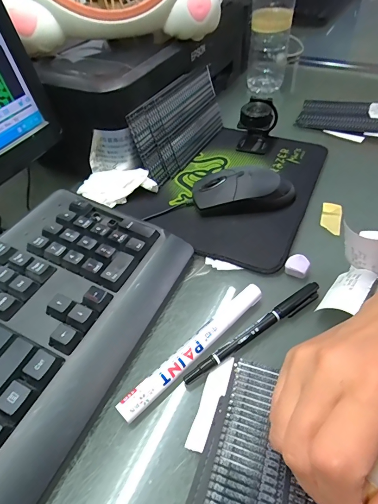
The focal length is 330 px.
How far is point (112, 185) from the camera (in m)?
0.369
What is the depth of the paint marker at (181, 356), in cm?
25.4
